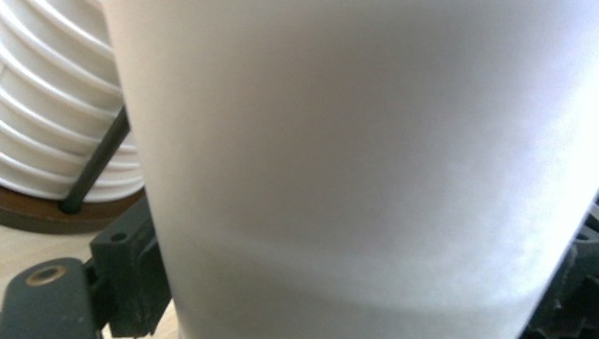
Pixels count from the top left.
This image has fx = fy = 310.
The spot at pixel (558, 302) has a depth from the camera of 0.065 m.
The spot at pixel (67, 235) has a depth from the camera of 0.146 m.
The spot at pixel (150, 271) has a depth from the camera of 0.071 m.
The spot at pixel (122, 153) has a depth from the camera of 0.137 m.
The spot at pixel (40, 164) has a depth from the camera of 0.127 m.
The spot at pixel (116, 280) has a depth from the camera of 0.068 m.
